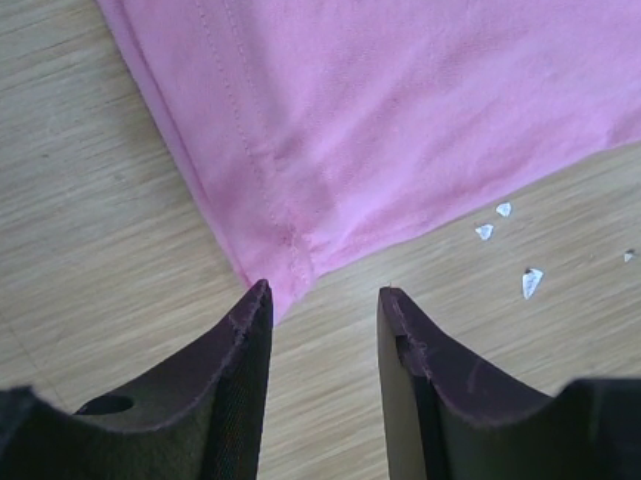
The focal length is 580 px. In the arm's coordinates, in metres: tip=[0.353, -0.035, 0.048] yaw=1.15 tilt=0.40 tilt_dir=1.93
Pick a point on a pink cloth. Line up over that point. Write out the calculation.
Pink cloth: pixel (367, 50)
Where the gripper would land: (302, 235)
Gap right in the picture ≈ 0.021 m
Gap up in the picture ≈ 0.050 m
Picture right, in the arm's axes = (cos(yaw), sin(yaw)) = (cos(1.15), sin(1.15)) = (0.408, 0.913)
Picture up, in the arm's axes = (-sin(yaw), cos(yaw)) = (-0.913, 0.408)
Move = gap right * picture right + gap up * picture up = 0.021 * (0.408, 0.913) + 0.050 * (-0.913, 0.408) = (-0.037, 0.040) m
Goal = tip + move = (0.353, -0.035) + (-0.037, 0.040) = (0.316, 0.005) m
Distance to move = sqrt((-0.037)^2 + 0.040^2) = 0.054 m
Lined up to begin with (within 0.02 m)? 0.054 >= 0.02, so no
